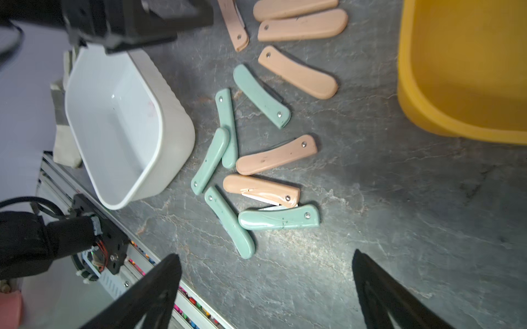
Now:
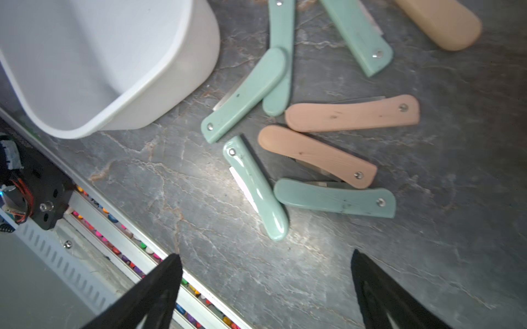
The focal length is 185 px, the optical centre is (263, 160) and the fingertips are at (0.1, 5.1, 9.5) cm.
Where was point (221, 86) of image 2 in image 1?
[200, 155]
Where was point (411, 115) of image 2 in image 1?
[310, 147]
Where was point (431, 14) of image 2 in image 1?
[301, 83]
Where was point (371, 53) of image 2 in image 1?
[276, 114]
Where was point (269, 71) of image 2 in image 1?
[219, 142]
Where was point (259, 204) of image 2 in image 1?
[230, 233]
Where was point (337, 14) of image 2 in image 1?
[252, 97]
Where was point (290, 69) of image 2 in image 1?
[233, 136]
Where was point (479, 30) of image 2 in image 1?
[334, 83]
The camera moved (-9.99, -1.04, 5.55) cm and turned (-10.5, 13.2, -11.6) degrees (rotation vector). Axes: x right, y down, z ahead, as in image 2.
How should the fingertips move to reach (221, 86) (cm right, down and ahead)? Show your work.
Match in image 1: (200, 155)
Lens distortion: small
With the camera's turn undone = (200, 155) rotated by (10.5, -13.2, 11.6) degrees = (151, 99)
Shift in x = 151 - 221 = -70 px
Pixels from centre = 151 - 263 = -112 px
Depth = (focal length * move right - pixels from centre * move ahead) / shift = (185 * (-9.99) - (-112) * 5.55) / (-70) = (-1848.15 - (-621.6)) / (-70) = -1226.55 / (-70) = 17.5 cm
Right of the camera ~ -4.0 cm
Down from the camera ~ -6.6 cm
From the fingertips = (right, down, depth) - fingertips = (-4.0, -6.6, 17.5) - (0.1, 5.1, 9.5) = (-4.1, -11.7, 8.0) cm
Would closing now pinch that exact spot? no
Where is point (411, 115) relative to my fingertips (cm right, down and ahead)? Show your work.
Match in image 1: (310, 147)
Lens distortion: small
With the camera's turn undone = (310, 147) rotated by (10.5, -13.2, 11.6) degrees = (272, 119)
Shift in x = 272 - 411 = -139 px
Pixels from centre = 272 - 263 = 9 px
Depth = (focal length * move right - pixels from centre * move ahead) / shift = (185 * (-9.99) - 9 * 5.55) / (-139) = (-1848.15 - 49.95) / (-139) = -1898.1 / (-139) = 13.7 cm
Right of the camera = (x - centre x) * depth / focal length = (411 - 263) * 13.7 / 185 = 11.0 cm
Down from the camera = (y - centre y) * depth / focal length = (115 - 160) * 13.7 / 185 = -3.3 cm
From the fingertips = (right, down, depth) - fingertips = (11.0, -3.3, 13.7) - (0.1, 5.1, 9.5) = (10.9, -8.4, 4.2) cm
Would closing now pinch that exact spot? no
